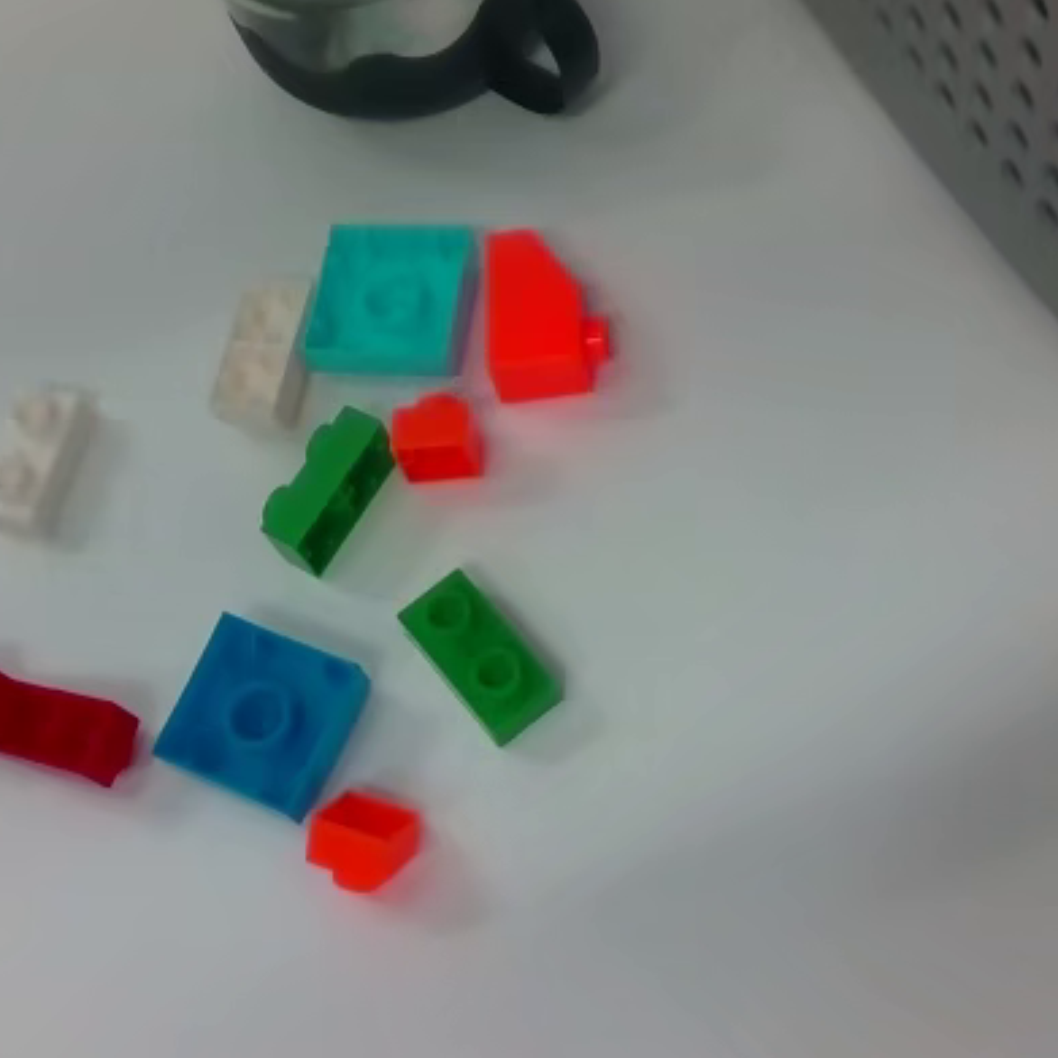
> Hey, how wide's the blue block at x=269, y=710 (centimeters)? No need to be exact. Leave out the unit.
3
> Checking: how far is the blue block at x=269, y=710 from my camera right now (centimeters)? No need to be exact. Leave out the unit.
31
